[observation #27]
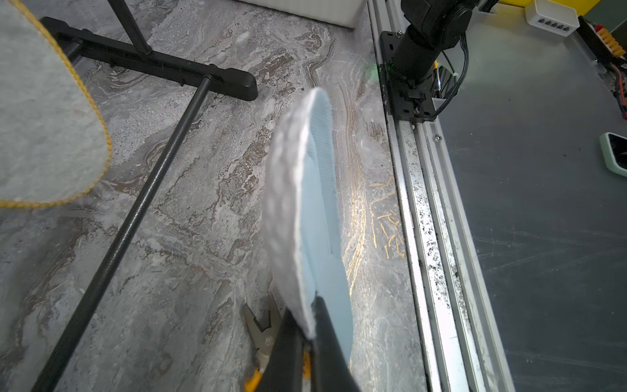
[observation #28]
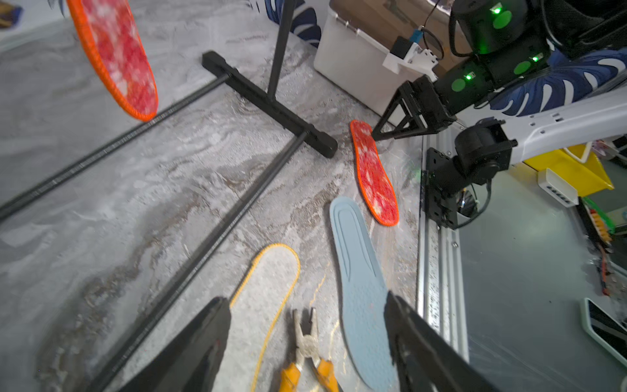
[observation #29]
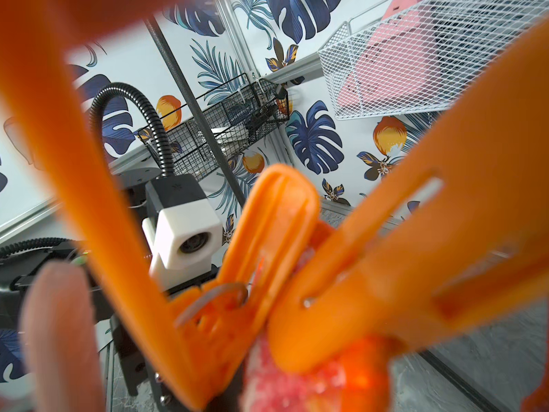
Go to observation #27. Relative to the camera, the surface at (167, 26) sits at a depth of 365mm.
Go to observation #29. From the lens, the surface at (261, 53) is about 620mm away.
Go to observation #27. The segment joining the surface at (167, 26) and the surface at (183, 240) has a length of 345mm.
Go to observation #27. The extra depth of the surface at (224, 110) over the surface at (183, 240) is 75mm.
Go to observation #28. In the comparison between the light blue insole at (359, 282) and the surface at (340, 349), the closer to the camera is the surface at (340, 349).
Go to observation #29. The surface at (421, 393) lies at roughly 334mm from the camera.
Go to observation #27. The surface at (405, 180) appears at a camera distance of 312mm.
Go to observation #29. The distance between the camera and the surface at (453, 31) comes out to 266mm.
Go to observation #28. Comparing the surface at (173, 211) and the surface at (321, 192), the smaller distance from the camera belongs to the surface at (173, 211).
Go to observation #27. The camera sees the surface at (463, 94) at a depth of 393mm.
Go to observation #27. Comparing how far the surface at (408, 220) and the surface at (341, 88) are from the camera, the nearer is the surface at (408, 220).
